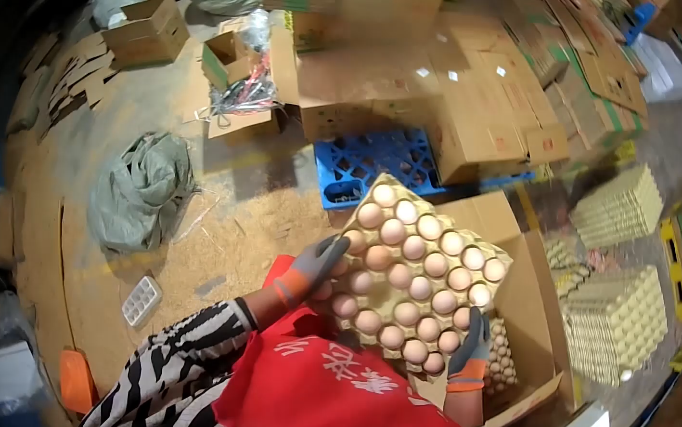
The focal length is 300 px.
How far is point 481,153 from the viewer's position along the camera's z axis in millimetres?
1080

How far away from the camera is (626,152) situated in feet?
5.13

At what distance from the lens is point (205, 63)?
120.9 cm

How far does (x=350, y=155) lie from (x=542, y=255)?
1012 mm

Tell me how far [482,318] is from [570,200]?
1753 millimetres

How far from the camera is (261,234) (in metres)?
1.44

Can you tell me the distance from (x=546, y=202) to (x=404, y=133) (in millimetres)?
1018

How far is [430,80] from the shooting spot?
46.54 inches

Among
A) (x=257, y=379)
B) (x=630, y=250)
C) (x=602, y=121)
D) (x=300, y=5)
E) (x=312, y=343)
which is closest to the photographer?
(x=257, y=379)

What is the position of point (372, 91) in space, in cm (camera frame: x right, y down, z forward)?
(11.9, -49.8, 113.2)

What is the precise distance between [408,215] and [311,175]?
1.06 m

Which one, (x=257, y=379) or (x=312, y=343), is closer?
(x=257, y=379)

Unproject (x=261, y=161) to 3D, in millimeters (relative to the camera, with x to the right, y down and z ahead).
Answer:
(-432, -272, 1538)

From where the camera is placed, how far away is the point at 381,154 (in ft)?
4.80

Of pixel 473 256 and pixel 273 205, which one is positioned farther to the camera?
pixel 273 205

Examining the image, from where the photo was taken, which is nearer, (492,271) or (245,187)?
(492,271)

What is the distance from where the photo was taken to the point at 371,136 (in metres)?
1.47

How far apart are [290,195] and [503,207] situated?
1008mm

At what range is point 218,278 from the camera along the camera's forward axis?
1356 mm

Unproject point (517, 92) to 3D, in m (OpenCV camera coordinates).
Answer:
(0.866, -0.604, 1.190)

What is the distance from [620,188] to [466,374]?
1497 millimetres

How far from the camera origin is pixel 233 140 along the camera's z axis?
157.3 centimetres

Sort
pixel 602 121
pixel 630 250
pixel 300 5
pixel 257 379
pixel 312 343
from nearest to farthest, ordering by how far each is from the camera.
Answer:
pixel 257 379
pixel 312 343
pixel 300 5
pixel 602 121
pixel 630 250
